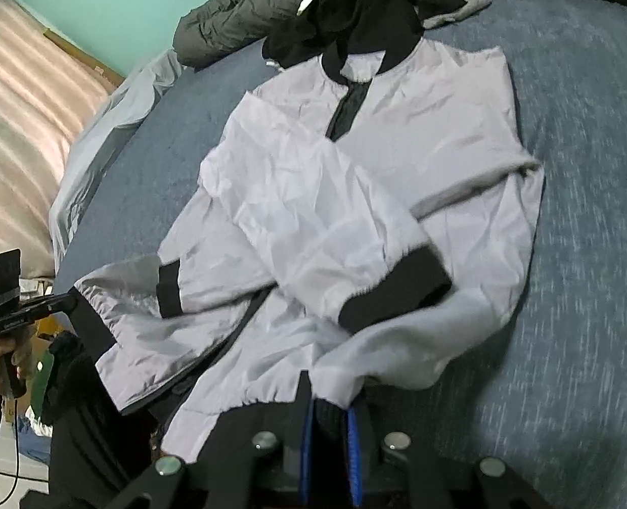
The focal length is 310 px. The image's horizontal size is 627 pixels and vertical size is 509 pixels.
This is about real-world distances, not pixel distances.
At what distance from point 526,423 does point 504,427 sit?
16 millimetres

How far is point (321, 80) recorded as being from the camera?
45.7 centimetres

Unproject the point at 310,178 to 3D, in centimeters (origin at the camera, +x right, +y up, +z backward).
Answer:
(-0.3, 6.7, -26.8)

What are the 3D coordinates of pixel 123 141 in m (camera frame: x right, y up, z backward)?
(-0.817, 0.517, -1.099)

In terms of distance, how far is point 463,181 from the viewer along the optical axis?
23.0 cm

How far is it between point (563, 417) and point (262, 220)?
0.285m

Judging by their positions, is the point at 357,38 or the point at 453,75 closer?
the point at 453,75

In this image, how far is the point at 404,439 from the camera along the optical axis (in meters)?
0.075

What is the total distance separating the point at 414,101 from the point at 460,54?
141mm

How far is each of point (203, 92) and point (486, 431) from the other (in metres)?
1.032

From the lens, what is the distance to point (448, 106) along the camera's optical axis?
0.292 metres

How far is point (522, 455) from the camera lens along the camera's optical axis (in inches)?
5.28

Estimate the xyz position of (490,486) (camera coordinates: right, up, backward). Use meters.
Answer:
(0.044, -0.056, -0.051)

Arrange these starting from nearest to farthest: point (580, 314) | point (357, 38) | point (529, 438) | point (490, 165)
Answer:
point (529, 438), point (580, 314), point (490, 165), point (357, 38)

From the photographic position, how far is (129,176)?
2.620 feet

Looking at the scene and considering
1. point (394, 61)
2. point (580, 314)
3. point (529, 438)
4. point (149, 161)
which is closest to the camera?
point (529, 438)

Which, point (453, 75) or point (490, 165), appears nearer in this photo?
point (490, 165)

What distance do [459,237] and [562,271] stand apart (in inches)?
3.69

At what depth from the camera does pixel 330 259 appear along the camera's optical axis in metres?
0.225

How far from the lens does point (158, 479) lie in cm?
5.6

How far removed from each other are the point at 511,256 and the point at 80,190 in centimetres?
132.8

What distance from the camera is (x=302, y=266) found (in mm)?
233

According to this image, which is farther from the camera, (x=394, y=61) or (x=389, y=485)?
(x=394, y=61)
